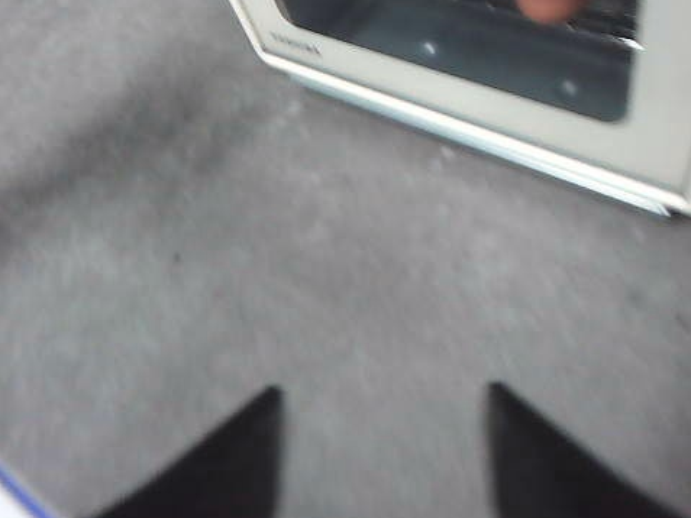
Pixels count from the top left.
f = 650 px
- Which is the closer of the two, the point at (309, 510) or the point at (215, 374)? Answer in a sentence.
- The point at (309, 510) sits closer.
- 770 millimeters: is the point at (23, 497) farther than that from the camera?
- no
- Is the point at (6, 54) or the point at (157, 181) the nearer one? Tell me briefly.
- Should be the point at (157, 181).
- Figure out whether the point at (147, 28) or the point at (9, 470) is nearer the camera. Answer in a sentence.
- It's the point at (9, 470).
